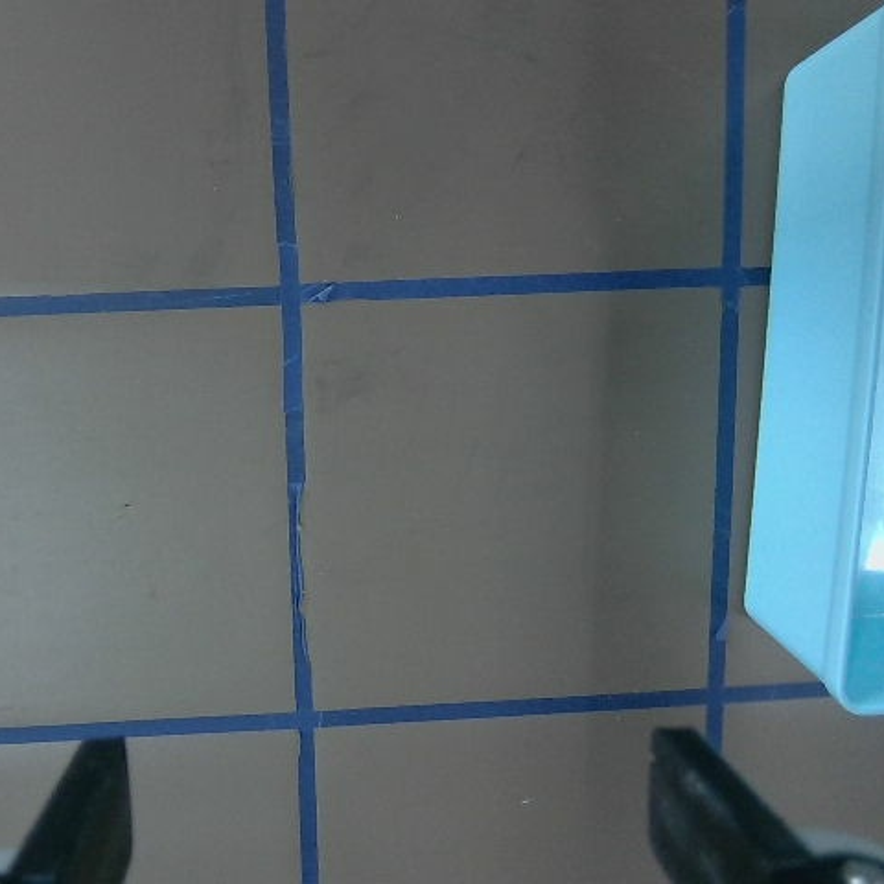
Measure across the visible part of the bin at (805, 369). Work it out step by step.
Physical size ≈ 30.3 cm
Edges: (825, 46), (825, 686)
Size in pixels = 686 - 46 = 640 px
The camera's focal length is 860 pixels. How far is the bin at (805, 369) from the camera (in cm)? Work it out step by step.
Depth = focal length · physical size / size in pixels = 860 · 30.3 / 640 = 40.7 cm
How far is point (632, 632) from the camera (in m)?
0.490
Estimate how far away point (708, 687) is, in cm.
49.7
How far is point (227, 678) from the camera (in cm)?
48.5
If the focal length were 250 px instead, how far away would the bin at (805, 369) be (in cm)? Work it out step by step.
Depth = focal length · physical size / size in pixels = 250 · 30.3 / 640 = 11.8 cm
